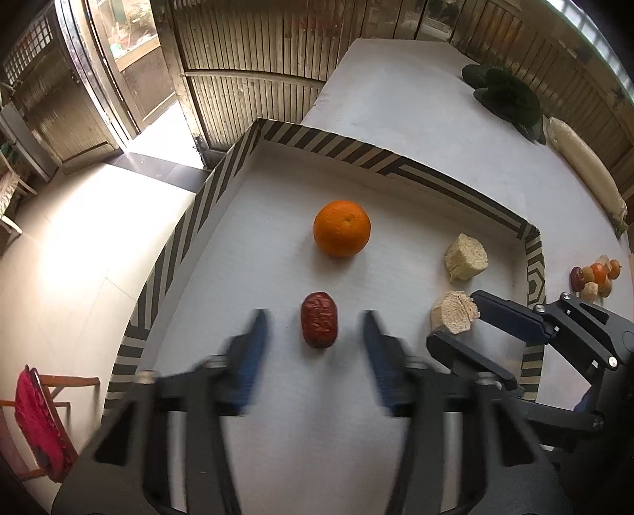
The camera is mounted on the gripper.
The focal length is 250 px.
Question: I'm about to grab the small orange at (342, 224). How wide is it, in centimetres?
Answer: 3.1 centimetres

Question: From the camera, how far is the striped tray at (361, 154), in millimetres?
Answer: 143 millimetres

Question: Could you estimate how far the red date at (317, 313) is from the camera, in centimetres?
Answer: 11.7 centimetres

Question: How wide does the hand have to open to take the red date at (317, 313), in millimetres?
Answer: 18 millimetres

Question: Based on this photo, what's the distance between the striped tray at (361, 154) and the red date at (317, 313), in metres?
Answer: 0.101 metres

